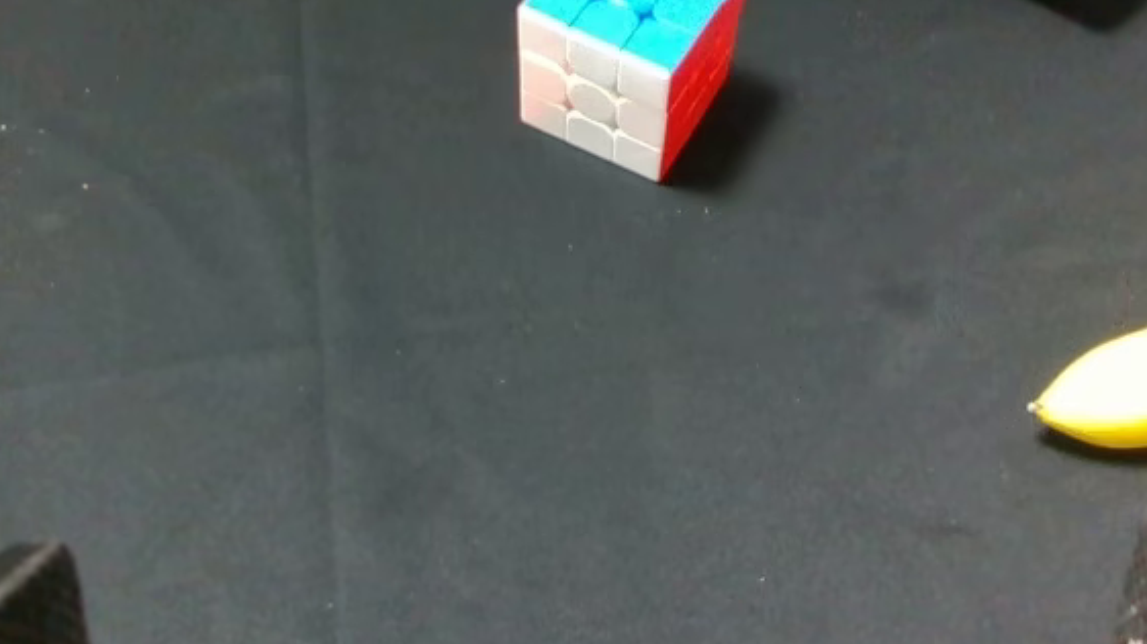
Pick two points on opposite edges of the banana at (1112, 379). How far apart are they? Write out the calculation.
Physical span ≈ 3.1 cm
Endpoints: (1112, 340), (1112, 446)
Span in the image = 446 - 340 = 106 px
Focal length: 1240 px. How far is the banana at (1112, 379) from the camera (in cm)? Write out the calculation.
Depth = focal length × physical span / span in the image = 1240 × 3.1 / 106 = 36.3 cm
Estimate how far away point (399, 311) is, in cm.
39.7
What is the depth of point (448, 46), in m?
0.46
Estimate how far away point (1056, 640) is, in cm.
34.6
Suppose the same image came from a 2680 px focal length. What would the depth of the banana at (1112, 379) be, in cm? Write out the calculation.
Depth = focal length × physical span / span in the image = 2680 × 3.1 / 106 = 78.4 cm
